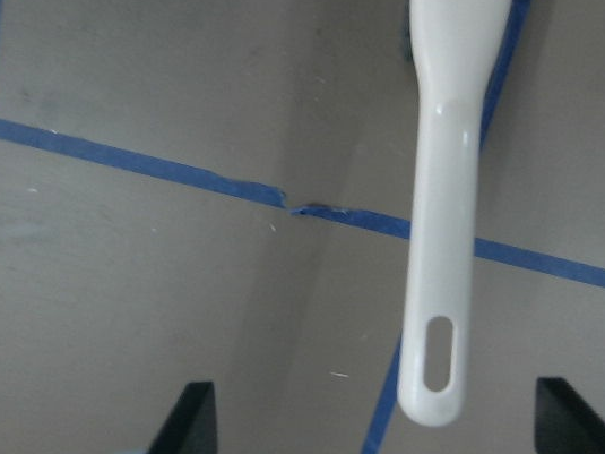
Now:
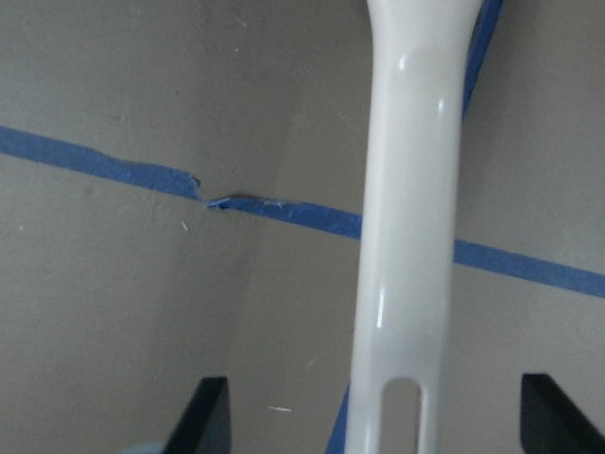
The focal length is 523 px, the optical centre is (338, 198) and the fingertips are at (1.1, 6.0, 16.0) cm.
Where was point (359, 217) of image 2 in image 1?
[404, 221]
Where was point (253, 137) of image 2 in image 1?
[326, 161]
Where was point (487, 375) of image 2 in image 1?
[504, 348]
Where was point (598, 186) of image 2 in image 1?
[588, 196]
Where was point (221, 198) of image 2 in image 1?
[301, 207]
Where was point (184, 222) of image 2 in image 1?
[273, 225]
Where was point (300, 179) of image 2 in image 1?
[359, 192]
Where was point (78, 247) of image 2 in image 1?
[194, 244]
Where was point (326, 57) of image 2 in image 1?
[380, 103]
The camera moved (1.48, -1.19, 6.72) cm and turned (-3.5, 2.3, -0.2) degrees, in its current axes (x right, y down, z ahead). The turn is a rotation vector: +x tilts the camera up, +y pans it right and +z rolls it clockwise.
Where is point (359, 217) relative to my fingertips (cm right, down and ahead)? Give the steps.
In image 1: (404, 221)
Lens distortion: small
Without the rotation = (404, 221) rotated by (3.5, -2.3, 0.2) degrees = (383, 189)
Parallax in y = 189 - 217 = -28 px
Pixels from centre = 189 - 198 = -9 px
Depth = (focal length * move down - pixels from centre * move ahead) / parallax = (523 * (-1.19) - (-9) * 6.72) / (-28) = (-622.37 - (-60.48)) / (-28) = -561.89 / (-28) = 20.1 cm
Right of the camera = (x - centre x) * depth / focal length = (359 - 338) * 20.1 / 523 = 0.8 cm
Down from the camera = (y - centre y) * depth / focal length = (217 - 198) * 20.1 / 523 = 0.7 cm
From the fingertips = (right, down, depth) - fingertips = (0.8, 0.7, 20.1) - (1.1, 6.0, 16.0) = (-0.3, -5.3, 4.1) cm
Between the fingers? no
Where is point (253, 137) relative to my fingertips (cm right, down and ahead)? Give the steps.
In image 1: (326, 161)
Lens distortion: small
Without the rotation = (326, 161) rotated by (3.5, -2.3, 0.2) degrees = (305, 129)
Parallax in x = 305 - 253 = 52 px
Pixels from centre = 305 - 338 = -33 px
Depth = (focal length * move right - pixels from centre * move ahead) / parallax = (523 * 1.48 - (-33) * 6.72) / 52 = (774.04 - (-221.76)) / 52 = 995.8 / 52 = 19.1 cm
Right of the camera = (x - centre x) * depth / focal length = (253 - 338) * 19.1 / 523 = -3.1 cm
Down from the camera = (y - centre y) * depth / focal length = (137 - 198) * 19.1 / 523 = -2.2 cm
From the fingertips = (right, down, depth) - fingertips = (-3.1, -2.2, 19.1) - (1.1, 6.0, 16.0) = (-4.2, -8.2, 3.1) cm
Between the fingers? no
